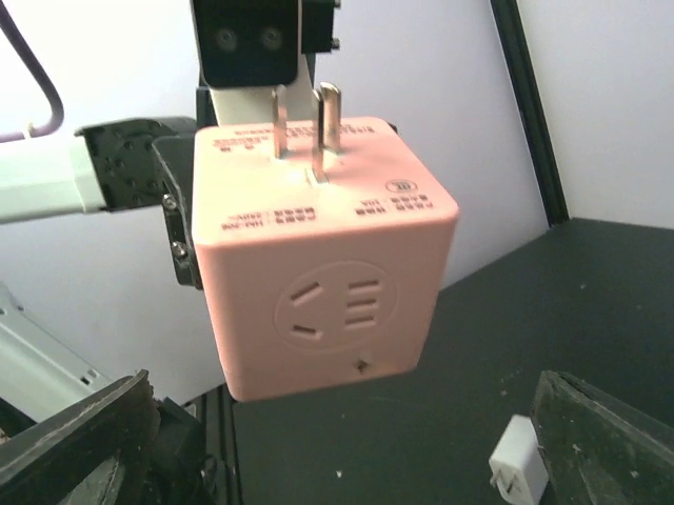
Distance of the cube at [326, 263] relative to the small white charger at [516, 473] (cm)? Digits only.
31.5

Distance of the point at [154, 126] relative to the point at [155, 490] (cm)? Digits only.
30.7

Distance of the point at [351, 166] relative to the point at [71, 234] (cm)? Digits only.
64.1

Distance of the point at [105, 442] relative to the point at [554, 297] (cm)? Digits only.
61.6

Which is closest to the camera between the small white charger at [516, 473] and the point at [351, 166]?
point at [351, 166]

Of the point at [71, 234] and the point at [154, 126], which has the smaller depth?
point at [154, 126]

Which lies at the greater depth: the point at [554, 297] or the cube at [326, 263]?
point at [554, 297]

